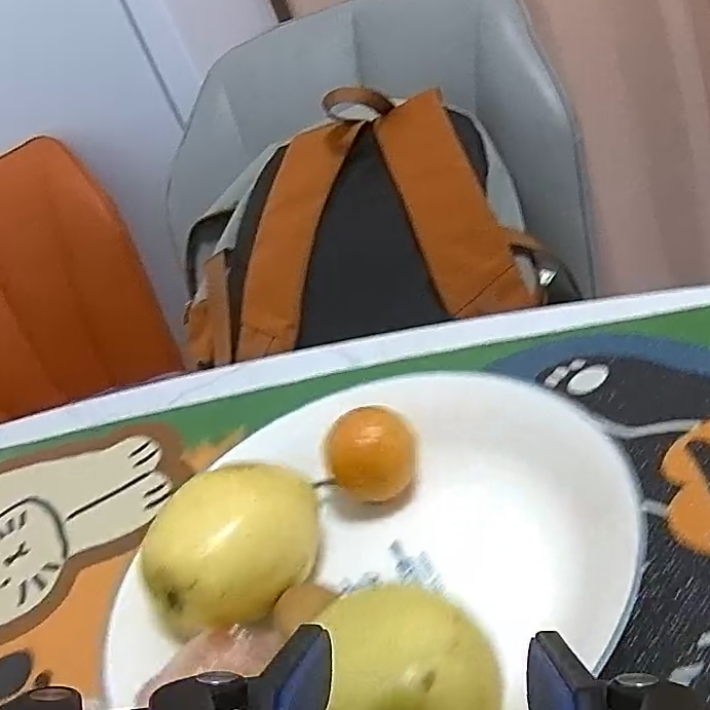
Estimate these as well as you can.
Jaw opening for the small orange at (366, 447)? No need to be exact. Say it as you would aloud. Thirty-eight millimetres
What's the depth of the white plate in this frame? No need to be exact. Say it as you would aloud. Two hundred ninety-eight millimetres
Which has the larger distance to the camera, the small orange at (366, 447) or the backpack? The backpack
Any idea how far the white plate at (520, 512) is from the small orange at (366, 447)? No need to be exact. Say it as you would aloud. Sixty-seven millimetres
